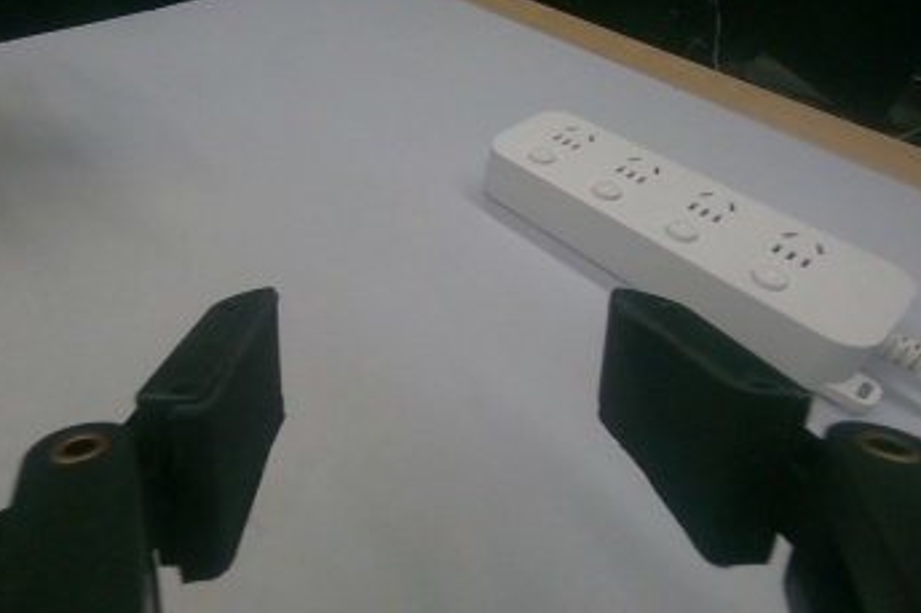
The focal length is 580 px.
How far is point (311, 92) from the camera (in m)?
0.433
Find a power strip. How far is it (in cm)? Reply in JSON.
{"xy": [807, 298], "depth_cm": 24.1}
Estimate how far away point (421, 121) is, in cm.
40.5
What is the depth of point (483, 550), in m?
0.199
